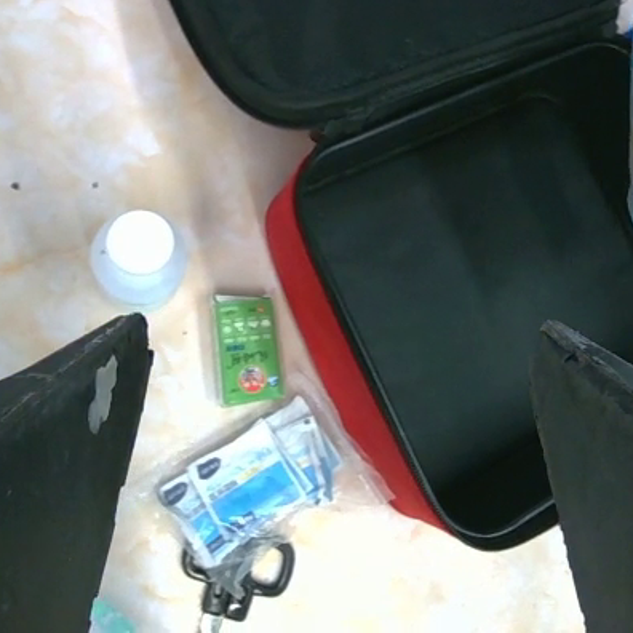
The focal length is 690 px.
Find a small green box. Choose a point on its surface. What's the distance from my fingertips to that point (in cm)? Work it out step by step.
Where the fingertips would meet: pixel (332, 339), depth ≈ 14.9 cm
Small green box: pixel (243, 314), depth ≈ 39.3 cm
Forward = object depth − fingertip depth = 39.3 − 14.9 = 24.4 cm
Right of the fingertips ≈ -5.0 cm
Down from the fingertips ≈ 1.7 cm
Total distance = √(forward² + right² + down²) = √(24.4² + (-5.0)² + 1.7²) = 25.0 cm
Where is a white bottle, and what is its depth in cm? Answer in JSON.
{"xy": [139, 258], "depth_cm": 30.4}
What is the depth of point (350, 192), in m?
0.434
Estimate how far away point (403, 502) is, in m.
0.389
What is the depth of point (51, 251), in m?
0.388
